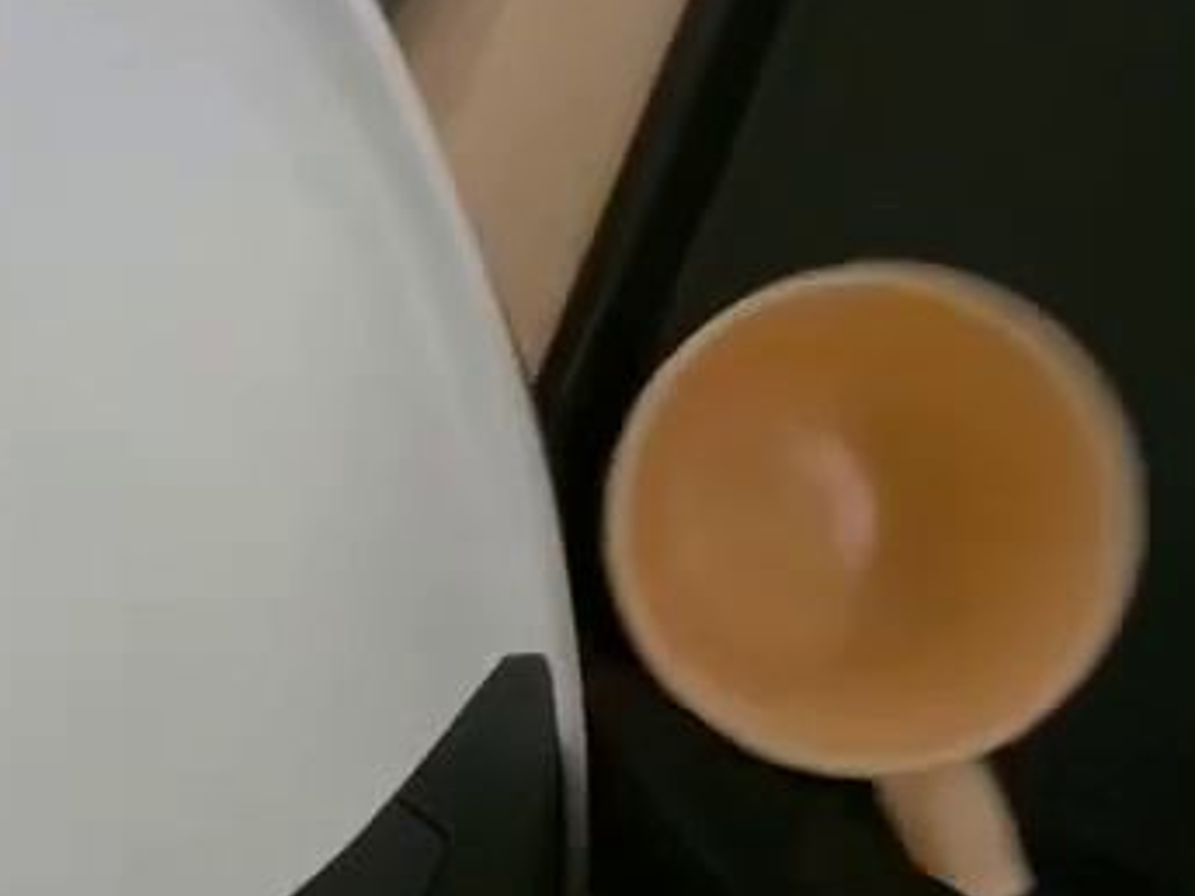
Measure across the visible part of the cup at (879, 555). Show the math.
True size ≈ 8.5 cm
Edge pixels: (611, 463), (1110, 635)
Size in the image = √((1110 − 611)² + (635 − 463)²) = 528 px
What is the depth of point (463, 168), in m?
0.290
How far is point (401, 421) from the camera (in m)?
0.117
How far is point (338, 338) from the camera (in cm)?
11.8
